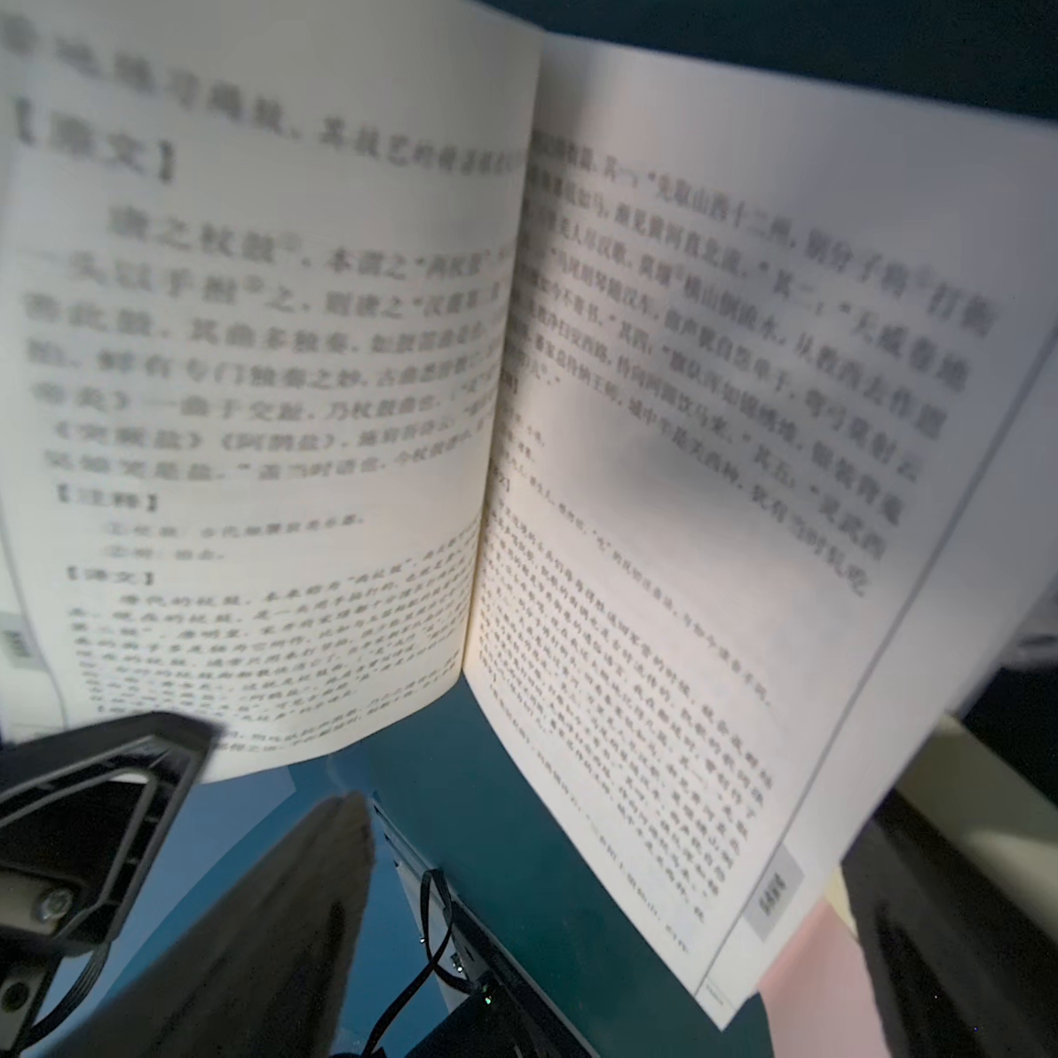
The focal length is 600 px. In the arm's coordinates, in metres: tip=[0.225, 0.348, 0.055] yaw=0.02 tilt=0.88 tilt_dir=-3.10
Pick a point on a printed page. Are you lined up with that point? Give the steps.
Printed page: pixel (871, 323)
Where the gripper would land if lowered vertically: (728, 735)
Gap right in the picture ≈ 0.007 m
Gap up in the picture ≈ 0.073 m
Picture right, in the arm's axes = (cos(yaw), sin(yaw)) = (cos(0.02), sin(0.02)) = (1.000, 0.020)
Picture up, in the arm's axes = (-sin(yaw), cos(yaw)) = (-0.020, 1.000)
Move = gap right * picture right + gap up * picture up = 0.007 * (1.000, 0.020) + 0.073 * (-0.020, 1.000) = (0.006, 0.073) m
New position = tip + move = (0.225, 0.348) + (0.006, 0.073) = (0.231, 0.421) m
Length of the move = sqrt(0.006^2 + 0.073^2) = 0.073 m
Lined up (within 0.02 m)? 0.073 >= 0.02, so no
